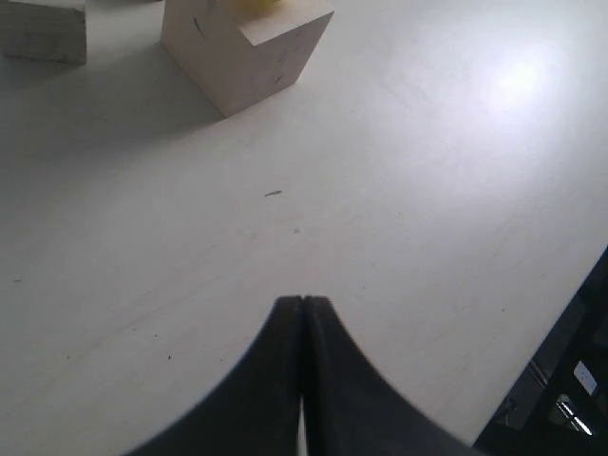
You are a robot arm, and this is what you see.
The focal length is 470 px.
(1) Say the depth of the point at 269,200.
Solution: approximately 33.6 centimeters
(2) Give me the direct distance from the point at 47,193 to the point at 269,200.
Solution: approximately 13.9 centimeters
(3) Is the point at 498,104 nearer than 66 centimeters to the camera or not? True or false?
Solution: true
